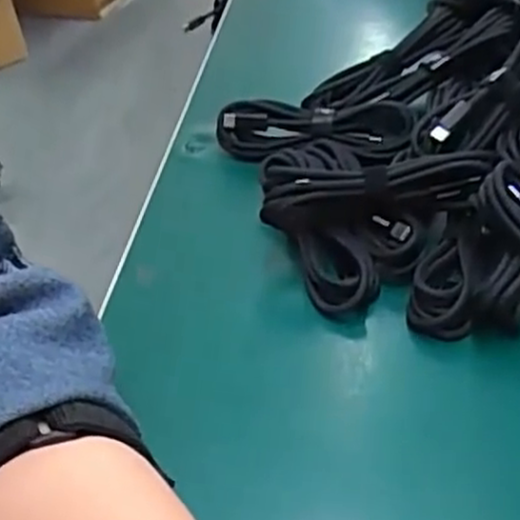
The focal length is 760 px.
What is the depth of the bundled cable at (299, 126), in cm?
44.5
